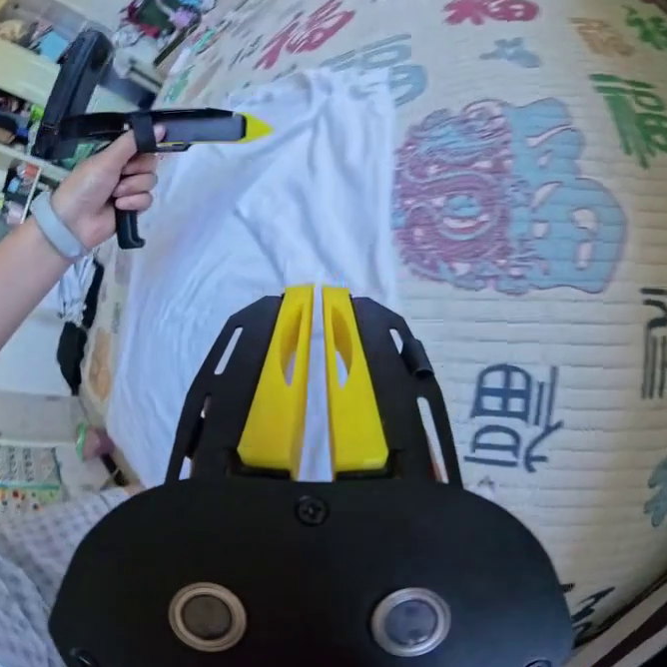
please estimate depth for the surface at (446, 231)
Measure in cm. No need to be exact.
18 centimeters.
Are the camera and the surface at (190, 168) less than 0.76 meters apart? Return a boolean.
True
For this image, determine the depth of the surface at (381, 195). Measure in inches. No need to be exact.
8 inches.
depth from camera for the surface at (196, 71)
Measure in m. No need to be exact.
0.53 meters.
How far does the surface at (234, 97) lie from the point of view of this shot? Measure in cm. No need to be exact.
35 centimeters.
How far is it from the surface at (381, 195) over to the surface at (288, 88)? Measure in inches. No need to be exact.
10 inches.
